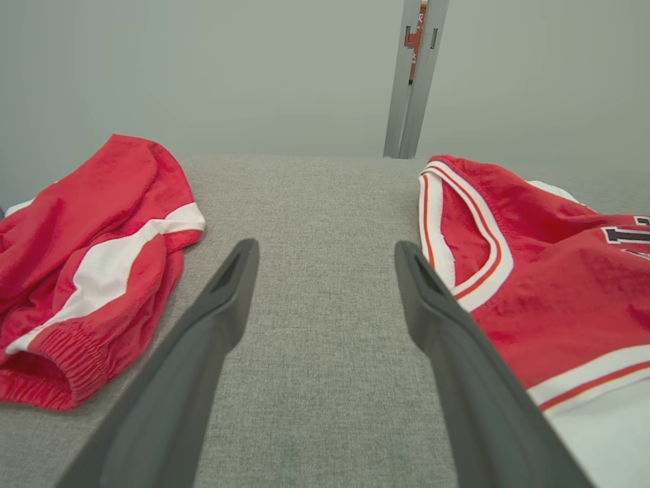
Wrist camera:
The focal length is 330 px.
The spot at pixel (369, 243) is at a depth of 27.4 centimeters.
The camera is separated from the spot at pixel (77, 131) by 67.8 centimeters.
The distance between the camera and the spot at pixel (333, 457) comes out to 15.8 centimeters.
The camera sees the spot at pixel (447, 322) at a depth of 7.5 centimeters.
